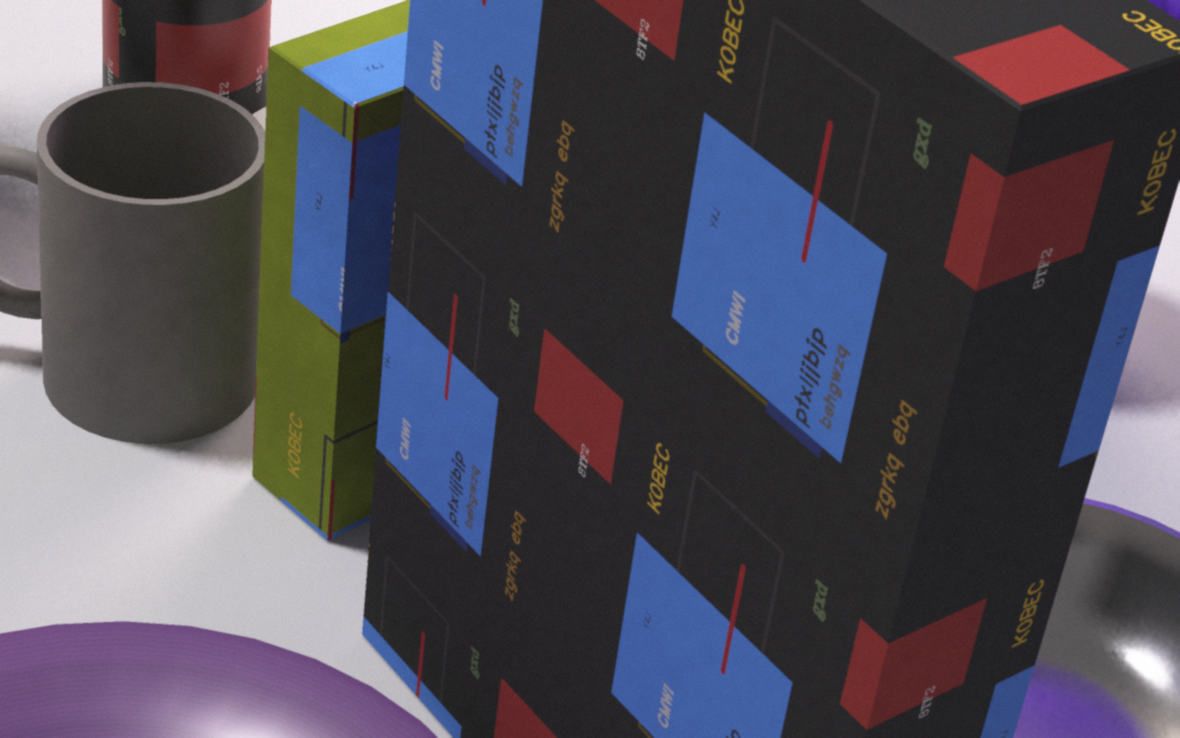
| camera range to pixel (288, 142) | 75.1 cm. |
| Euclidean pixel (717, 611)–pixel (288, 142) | 22.3 cm. |
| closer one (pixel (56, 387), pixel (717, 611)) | Pixel (717, 611). |
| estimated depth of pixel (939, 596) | 56.3 cm. |
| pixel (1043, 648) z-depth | 80.8 cm. |
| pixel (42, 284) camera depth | 83.6 cm. |
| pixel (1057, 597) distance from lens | 81.4 cm. |
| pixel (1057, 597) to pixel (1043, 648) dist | 1.8 cm. |
